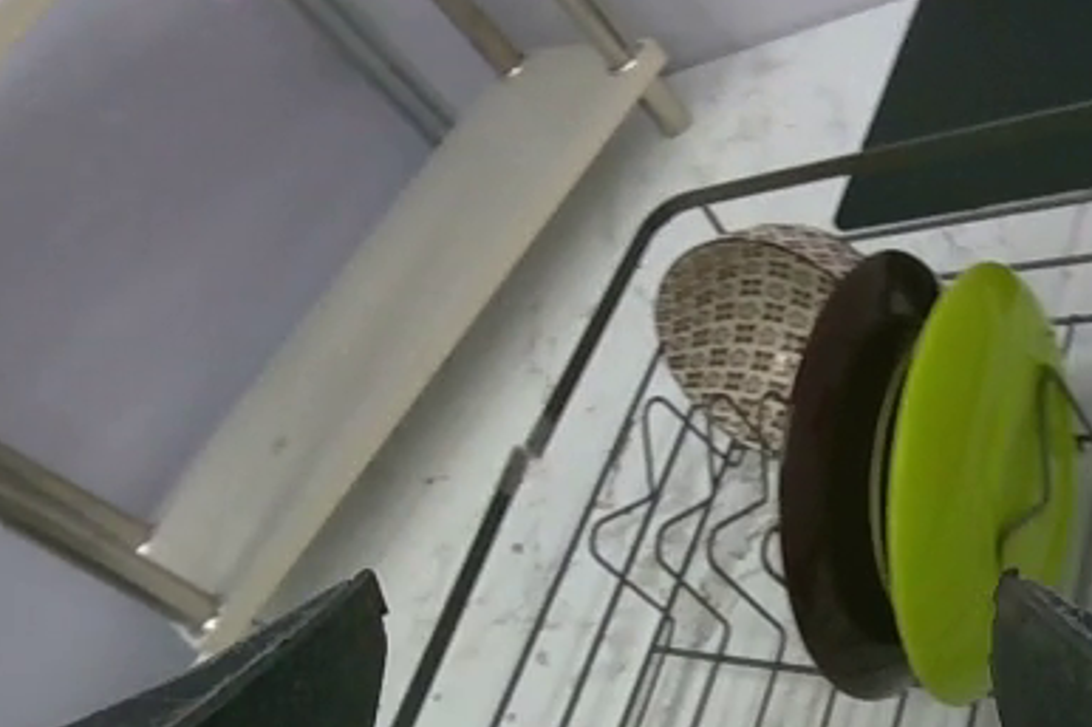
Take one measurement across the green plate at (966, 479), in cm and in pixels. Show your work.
Actual span ~ 14.2 cm
Edge pixels: (964, 704), (1001, 267)
Apparent span = sqrt((1001 - 964)**2 + (704 - 267)**2) = 439 px
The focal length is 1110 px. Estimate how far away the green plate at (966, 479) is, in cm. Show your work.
Depth = focal length * actual span / apparent span = 1110 * 14.2 / 439 = 35.9 cm
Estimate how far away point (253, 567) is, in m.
0.67
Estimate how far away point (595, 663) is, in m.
0.55
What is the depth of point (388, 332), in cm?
74.4
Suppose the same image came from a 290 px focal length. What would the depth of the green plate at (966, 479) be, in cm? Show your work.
Depth = focal length * actual span / apparent span = 290 * 14.2 / 439 = 9.4 cm
